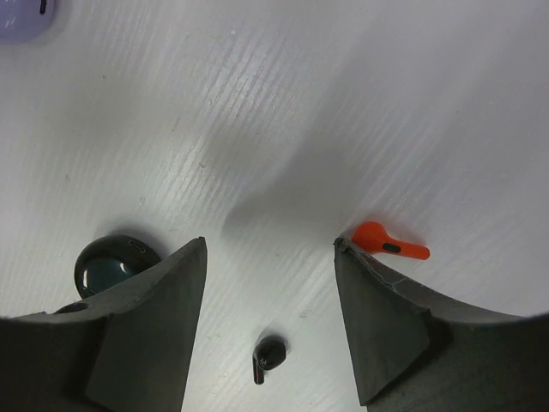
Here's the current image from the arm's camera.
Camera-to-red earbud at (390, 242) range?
Close to 143 millimetres.
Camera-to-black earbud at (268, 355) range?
Close to 174 millimetres.
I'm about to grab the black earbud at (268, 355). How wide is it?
It's about 14 millimetres across.
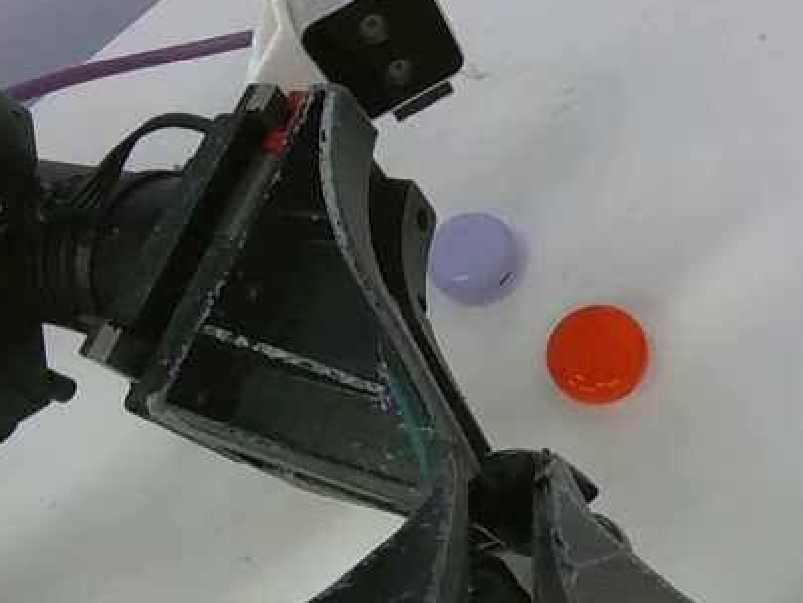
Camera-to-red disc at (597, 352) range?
Close to 369 millimetres.
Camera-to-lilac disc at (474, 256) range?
Close to 408 millimetres.
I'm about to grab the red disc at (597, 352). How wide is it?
It's about 49 millimetres across.
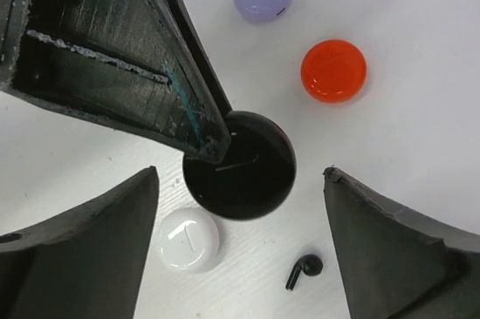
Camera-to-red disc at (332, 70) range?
Close to 251 millimetres.
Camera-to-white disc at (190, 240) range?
Close to 252 millimetres.
